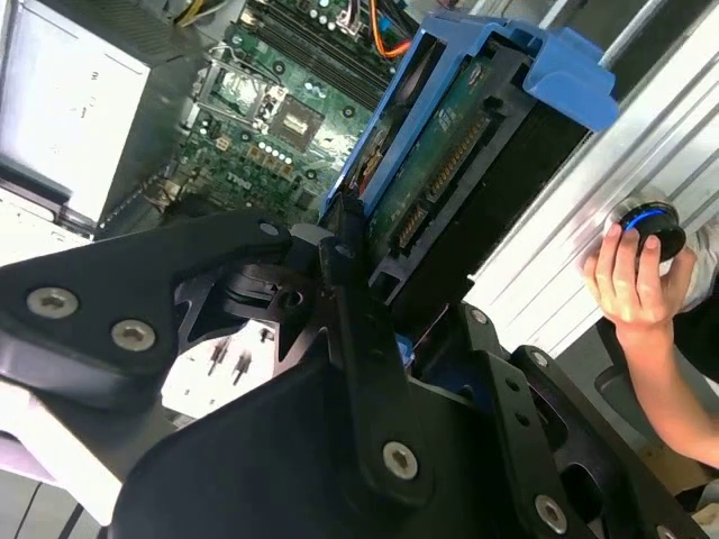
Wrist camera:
camera proximity the spot at pixel <85, 270> vs the spot at pixel <134, 100>: spot at pixel <85, 270>
measured depth of the spot at pixel <118, 362> (cm): 6.2
measured depth of the spot at pixel <483, 116> (cm): 10.0
point-to-point distance the spot at pixel <483, 116>–the spot at pixel <703, 216> (cm): 53.7
the spot at pixel <703, 216>-the spot at pixel <69, 286> closer to camera: spot at pixel <69, 286>
estimated 3D distance, the spot at pixel <118, 362> to the spot at pixel <134, 100> (cm): 28.2
the spot at pixel <378, 465> depth (from camera) (cm): 6.1
